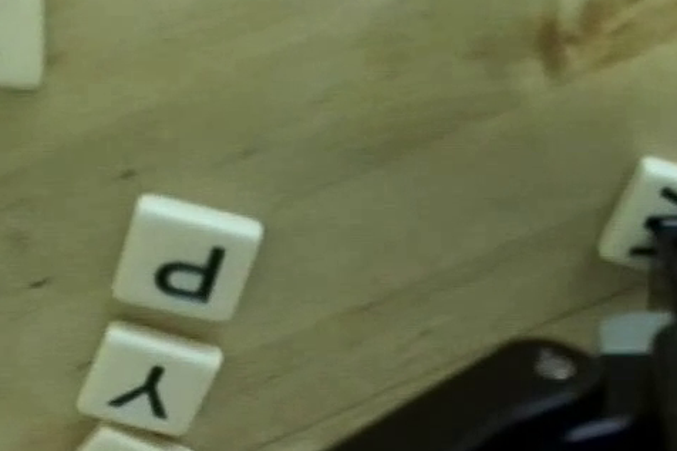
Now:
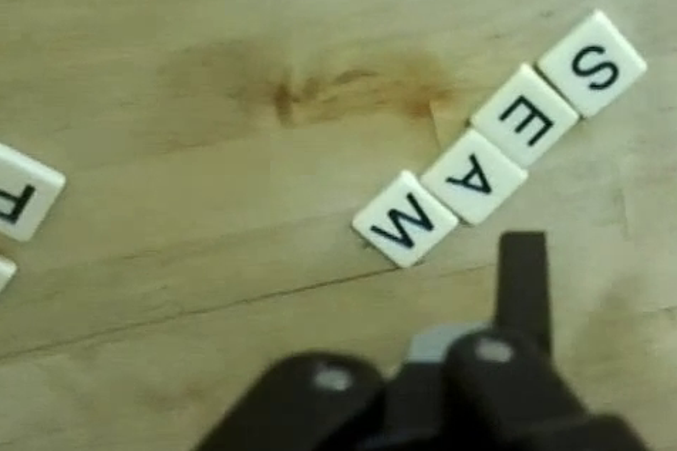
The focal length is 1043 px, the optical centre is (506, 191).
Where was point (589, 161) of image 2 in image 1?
out of view
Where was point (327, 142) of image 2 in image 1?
[625, 92]
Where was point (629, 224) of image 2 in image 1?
out of view
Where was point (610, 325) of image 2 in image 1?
out of view
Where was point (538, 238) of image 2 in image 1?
moved
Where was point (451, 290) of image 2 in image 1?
out of view
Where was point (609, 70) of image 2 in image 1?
out of view
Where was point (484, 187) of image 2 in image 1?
out of view
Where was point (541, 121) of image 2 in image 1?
out of view
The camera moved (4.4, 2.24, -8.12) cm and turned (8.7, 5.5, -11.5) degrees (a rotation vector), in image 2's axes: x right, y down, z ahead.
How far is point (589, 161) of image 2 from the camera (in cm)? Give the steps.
In image 1: out of view, so can't triangulate
Depth by eye: about 25.0 cm
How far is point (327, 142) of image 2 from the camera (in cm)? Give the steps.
In image 1: (625, 92)
Lens distortion: small
Corrected for the turn = (625, 92) rotated by (-8.7, -5.5, 11.5) degrees = (526, 265)
Shift in x = 526 - 327 = 199 px
Pixels from centre = 526 - 506 = 20 px
Depth = (focal length * move right - pixels from centre * move ahead) / shift = (1043 * 4.4 - 20 * (-8.12)) / 199 = (4589.2 - (-162.4)) / 199 = 4751.6 / 199 = 23.9 cm
